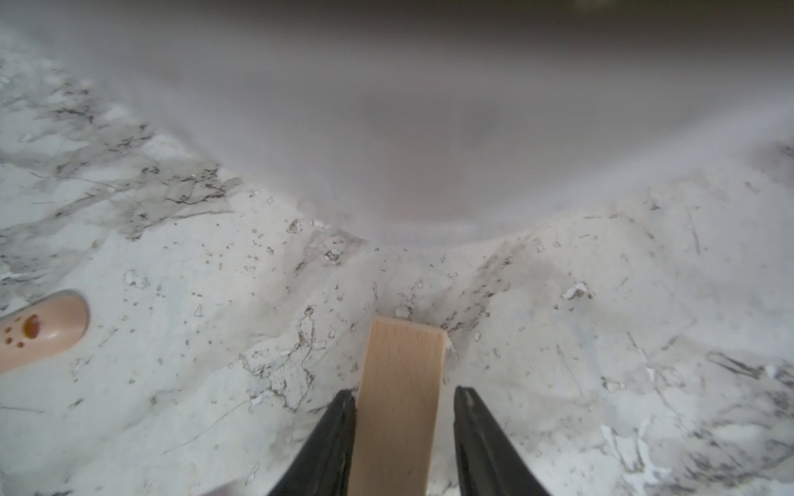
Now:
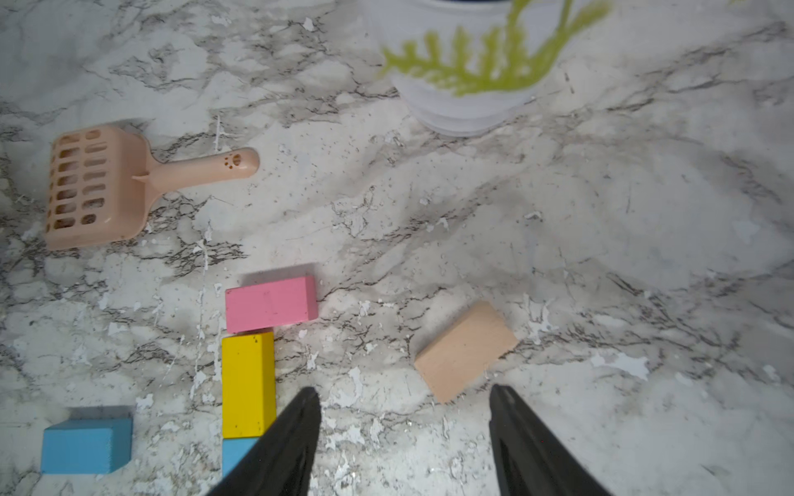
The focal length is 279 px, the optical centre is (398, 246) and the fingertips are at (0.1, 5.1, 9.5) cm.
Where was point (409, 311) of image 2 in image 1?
out of view
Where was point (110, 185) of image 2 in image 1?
out of view
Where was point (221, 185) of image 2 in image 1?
[12, 379]
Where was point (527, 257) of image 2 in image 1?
[587, 362]
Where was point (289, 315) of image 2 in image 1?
out of view
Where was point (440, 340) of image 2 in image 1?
out of view
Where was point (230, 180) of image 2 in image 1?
[31, 363]
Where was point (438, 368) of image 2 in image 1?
out of view
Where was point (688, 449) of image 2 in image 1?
out of view
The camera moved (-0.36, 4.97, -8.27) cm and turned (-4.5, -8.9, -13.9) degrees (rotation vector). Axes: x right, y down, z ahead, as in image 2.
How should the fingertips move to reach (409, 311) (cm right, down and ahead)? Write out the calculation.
In image 1: out of view, so can't triangulate
Depth by eye: about 19.4 cm
Right of the camera: about 0.7 cm
Down from the camera: about 4.2 cm
Offset = (right, down, depth) - fingertips = (0.7, 4.2, 19.4) - (0.1, 5.1, 9.5) = (0.6, -0.9, 9.9) cm
Between the fingers? no
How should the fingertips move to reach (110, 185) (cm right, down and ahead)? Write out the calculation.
In image 1: out of view, so can't triangulate
Depth by eye: about 20.9 cm
Right of the camera: about -21.7 cm
Down from the camera: about -4.3 cm
Offset = (right, down, depth) - fingertips = (-21.7, -4.3, 20.9) - (0.1, 5.1, 9.5) = (-21.8, -9.4, 11.4) cm
Between the fingers? no
